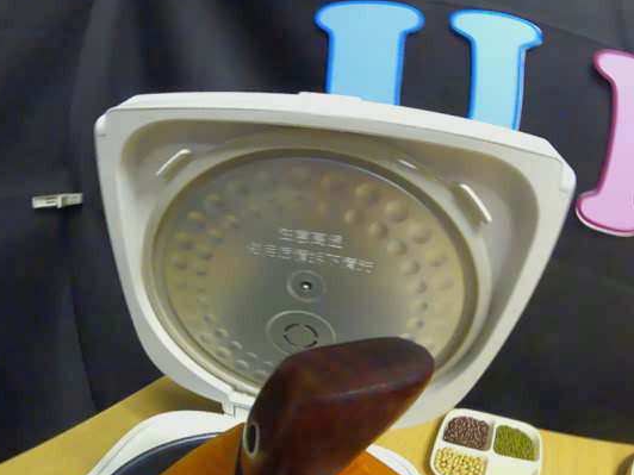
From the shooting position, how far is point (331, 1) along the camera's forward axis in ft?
1.58

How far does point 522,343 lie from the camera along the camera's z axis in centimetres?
54.1

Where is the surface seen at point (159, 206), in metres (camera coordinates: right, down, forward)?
(-0.087, -0.020, 0.200)

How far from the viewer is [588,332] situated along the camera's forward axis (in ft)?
1.62

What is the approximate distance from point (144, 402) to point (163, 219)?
0.40 m

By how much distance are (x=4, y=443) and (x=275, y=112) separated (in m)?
1.12

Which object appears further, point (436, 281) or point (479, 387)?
point (479, 387)

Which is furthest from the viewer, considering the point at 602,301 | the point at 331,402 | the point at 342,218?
the point at 602,301

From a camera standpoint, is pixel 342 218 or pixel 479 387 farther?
pixel 479 387

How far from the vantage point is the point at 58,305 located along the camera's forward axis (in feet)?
2.40

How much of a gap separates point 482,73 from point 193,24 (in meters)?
0.46

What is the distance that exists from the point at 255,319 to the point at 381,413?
16.4 centimetres

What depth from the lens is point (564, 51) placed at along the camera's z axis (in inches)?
16.17

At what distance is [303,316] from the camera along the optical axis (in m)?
0.22

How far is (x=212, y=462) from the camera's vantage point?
0.320ft

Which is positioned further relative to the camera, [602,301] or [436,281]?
[602,301]

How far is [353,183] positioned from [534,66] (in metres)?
0.47

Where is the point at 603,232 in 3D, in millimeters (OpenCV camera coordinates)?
(431, -15, 456)

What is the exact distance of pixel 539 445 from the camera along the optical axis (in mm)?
396

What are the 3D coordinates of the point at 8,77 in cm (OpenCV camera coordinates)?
(-61.6, -39.3, 53.2)

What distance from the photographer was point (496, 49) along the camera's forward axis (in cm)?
45.9

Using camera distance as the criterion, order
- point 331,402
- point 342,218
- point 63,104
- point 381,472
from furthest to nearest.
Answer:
point 63,104 > point 342,218 > point 381,472 > point 331,402

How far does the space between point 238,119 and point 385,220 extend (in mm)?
88
